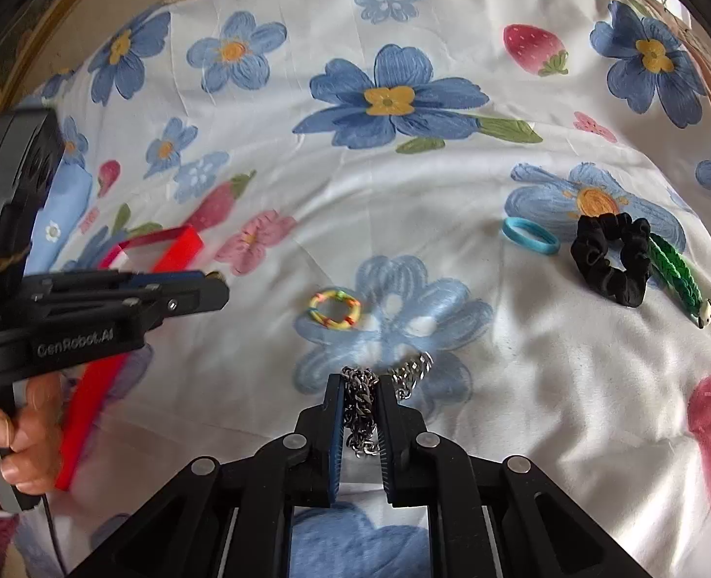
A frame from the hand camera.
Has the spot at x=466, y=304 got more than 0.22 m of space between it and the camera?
nope
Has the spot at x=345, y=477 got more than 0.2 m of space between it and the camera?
nope
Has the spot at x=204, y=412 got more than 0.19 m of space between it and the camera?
nope
